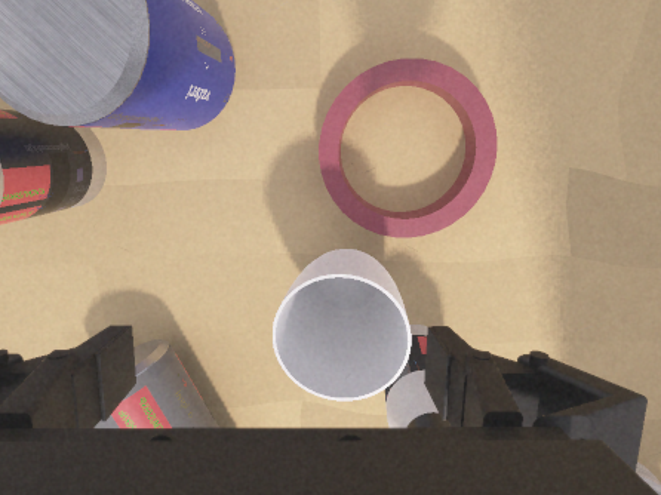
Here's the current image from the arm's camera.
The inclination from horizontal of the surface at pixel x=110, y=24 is 0 degrees.
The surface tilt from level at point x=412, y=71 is 0 degrees.
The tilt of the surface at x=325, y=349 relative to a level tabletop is 84 degrees.
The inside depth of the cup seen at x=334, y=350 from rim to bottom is 81 millimeters.
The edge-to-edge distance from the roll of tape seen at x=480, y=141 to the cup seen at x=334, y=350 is 13 millimeters.
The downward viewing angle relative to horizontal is 74 degrees.
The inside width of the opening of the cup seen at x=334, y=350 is 63 millimeters.
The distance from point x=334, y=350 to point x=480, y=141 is 144 millimeters.
